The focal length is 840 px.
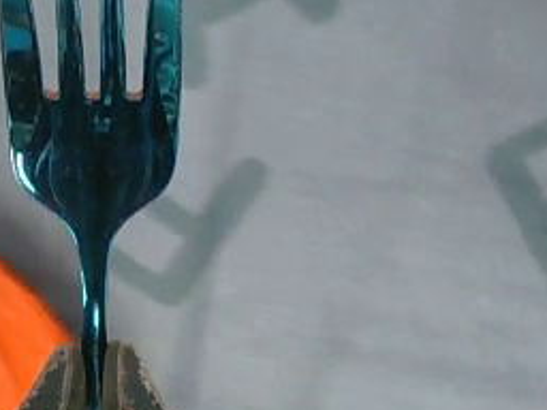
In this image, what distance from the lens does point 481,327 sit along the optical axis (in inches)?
10.74

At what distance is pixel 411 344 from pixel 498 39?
9.6 centimetres

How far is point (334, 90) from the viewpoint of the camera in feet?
0.825

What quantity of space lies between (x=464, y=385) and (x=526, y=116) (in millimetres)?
87

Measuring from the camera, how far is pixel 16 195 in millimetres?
260

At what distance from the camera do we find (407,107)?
253 mm

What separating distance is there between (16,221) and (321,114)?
0.102 meters

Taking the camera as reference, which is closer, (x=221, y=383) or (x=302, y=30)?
(x=302, y=30)

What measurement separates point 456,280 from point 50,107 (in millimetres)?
168

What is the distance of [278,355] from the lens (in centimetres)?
27.7

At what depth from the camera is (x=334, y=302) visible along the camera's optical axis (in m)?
0.271

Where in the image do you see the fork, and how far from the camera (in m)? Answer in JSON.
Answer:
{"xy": [92, 127], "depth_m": 0.134}

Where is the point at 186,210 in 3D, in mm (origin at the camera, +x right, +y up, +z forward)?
(-27, -2, 262)

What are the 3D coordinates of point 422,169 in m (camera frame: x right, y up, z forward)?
(0.042, 0.010, 0.258)

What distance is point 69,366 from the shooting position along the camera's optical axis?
124 mm

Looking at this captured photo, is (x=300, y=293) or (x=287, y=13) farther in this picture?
(x=300, y=293)

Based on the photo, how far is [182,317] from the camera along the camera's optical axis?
0.273 m

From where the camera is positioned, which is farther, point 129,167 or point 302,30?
point 302,30
